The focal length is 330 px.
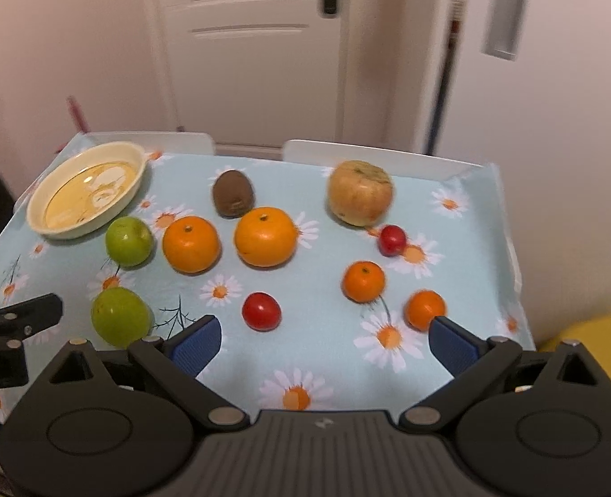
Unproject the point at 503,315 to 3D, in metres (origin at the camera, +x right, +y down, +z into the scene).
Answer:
(0.190, 0.066, 0.277)

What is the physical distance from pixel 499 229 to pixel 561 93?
0.837 ft

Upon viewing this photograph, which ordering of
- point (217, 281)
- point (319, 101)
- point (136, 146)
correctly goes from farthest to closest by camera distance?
1. point (319, 101)
2. point (136, 146)
3. point (217, 281)

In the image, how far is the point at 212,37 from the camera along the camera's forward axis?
42.99 inches

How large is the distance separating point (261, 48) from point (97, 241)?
1.07 metres

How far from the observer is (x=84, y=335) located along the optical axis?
0.27 metres

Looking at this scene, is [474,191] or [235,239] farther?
[474,191]

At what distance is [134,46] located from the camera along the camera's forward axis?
1.03 m

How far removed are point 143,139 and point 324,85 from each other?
0.91 m

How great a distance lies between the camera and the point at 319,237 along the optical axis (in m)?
0.35

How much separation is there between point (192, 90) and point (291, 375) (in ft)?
4.56

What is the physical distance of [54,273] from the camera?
320mm

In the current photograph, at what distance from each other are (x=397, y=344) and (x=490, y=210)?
19.0 cm

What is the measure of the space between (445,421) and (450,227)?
34.2 centimetres

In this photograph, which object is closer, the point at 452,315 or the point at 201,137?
the point at 452,315

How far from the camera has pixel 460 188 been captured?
39.0cm

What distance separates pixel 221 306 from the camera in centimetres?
29.9

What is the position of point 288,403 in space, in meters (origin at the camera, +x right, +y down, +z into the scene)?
(-0.014, 0.119, 0.238)

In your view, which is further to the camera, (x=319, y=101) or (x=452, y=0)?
(x=319, y=101)

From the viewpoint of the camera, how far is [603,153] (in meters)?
0.37

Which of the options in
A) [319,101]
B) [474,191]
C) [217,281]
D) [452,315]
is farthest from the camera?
[319,101]

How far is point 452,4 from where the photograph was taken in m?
0.30

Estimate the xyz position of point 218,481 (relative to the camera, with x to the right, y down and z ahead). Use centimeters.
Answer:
(-1.4, 3.6, 4.1)
